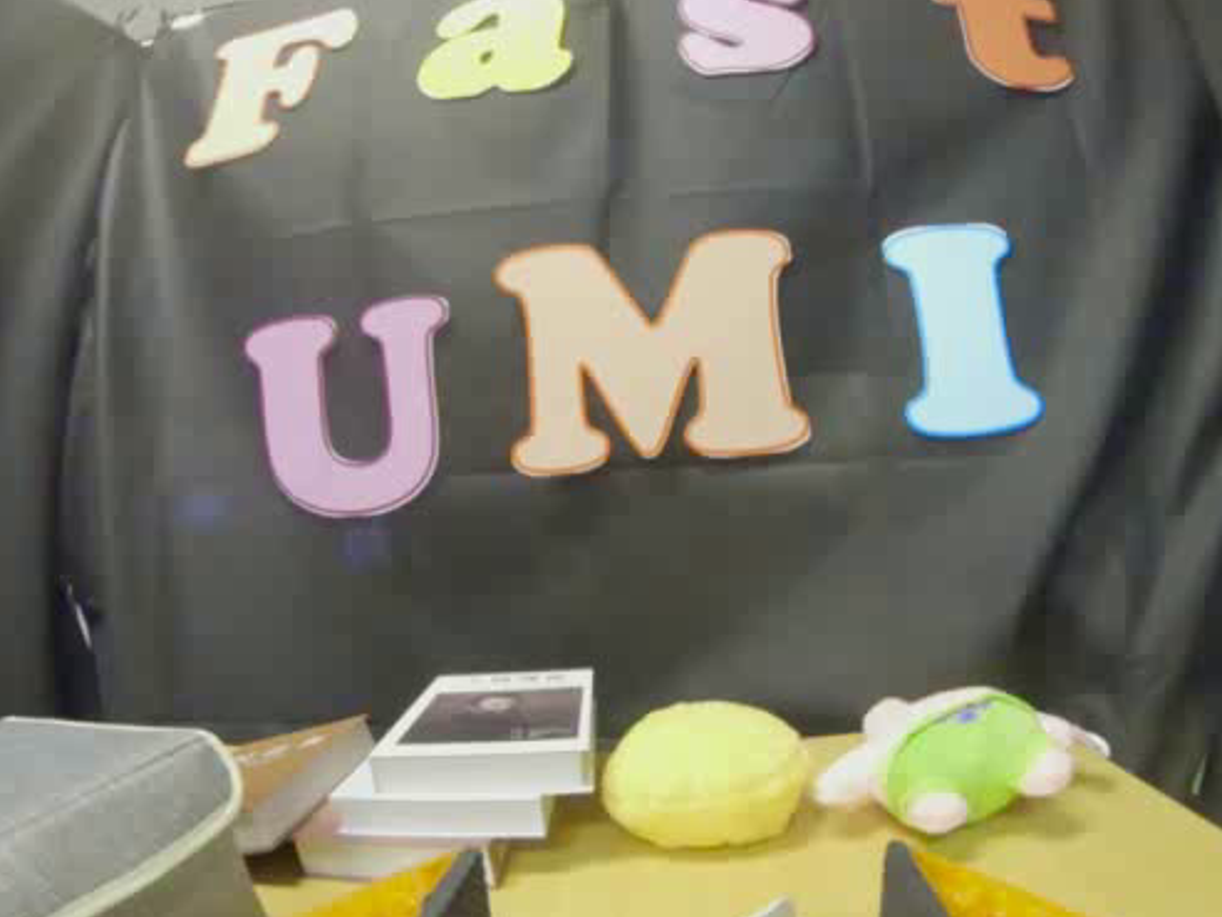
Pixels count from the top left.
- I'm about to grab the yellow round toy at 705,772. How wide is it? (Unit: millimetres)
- 162mm.
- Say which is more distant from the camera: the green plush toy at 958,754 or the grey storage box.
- The green plush toy.
